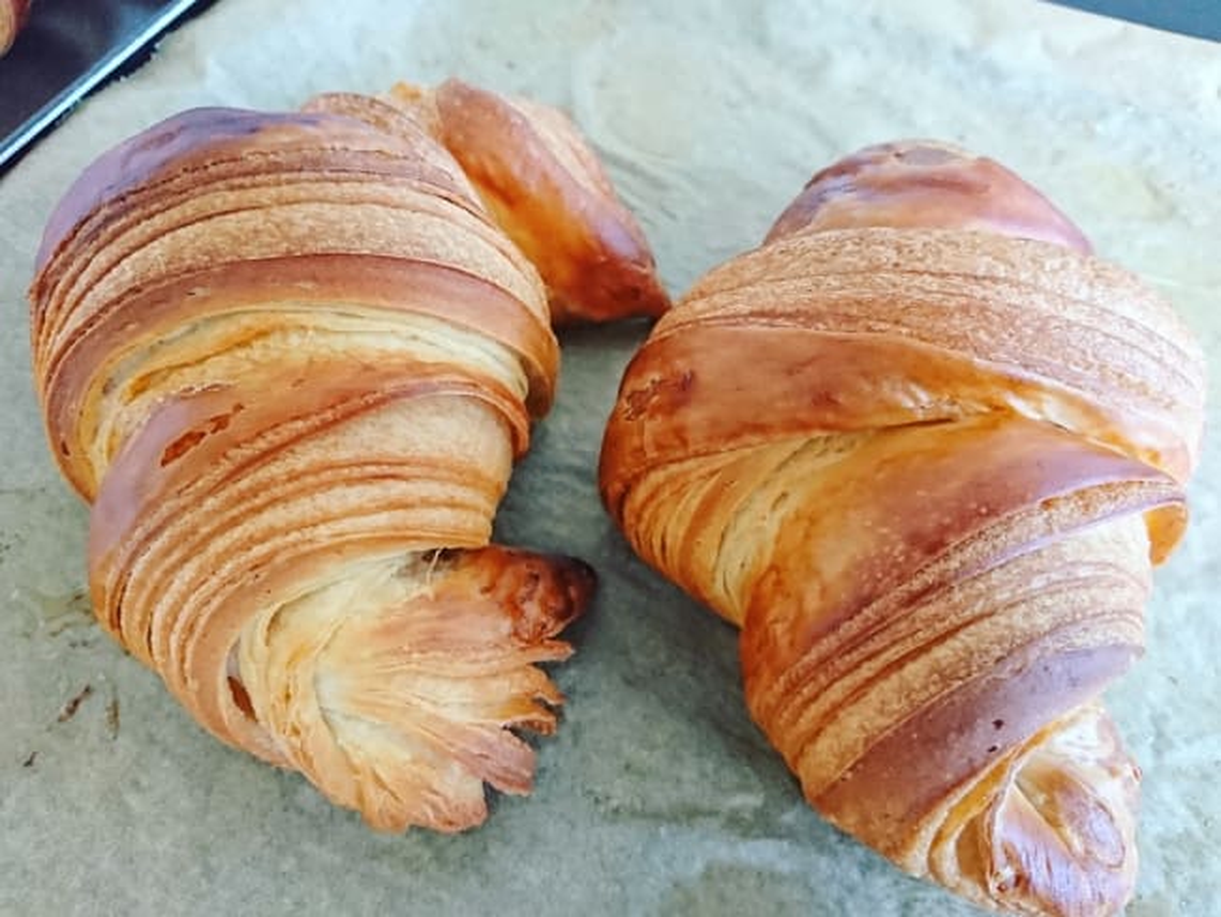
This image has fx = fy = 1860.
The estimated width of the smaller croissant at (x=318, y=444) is 10.5 centimetres.
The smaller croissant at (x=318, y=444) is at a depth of 31.2 centimetres.
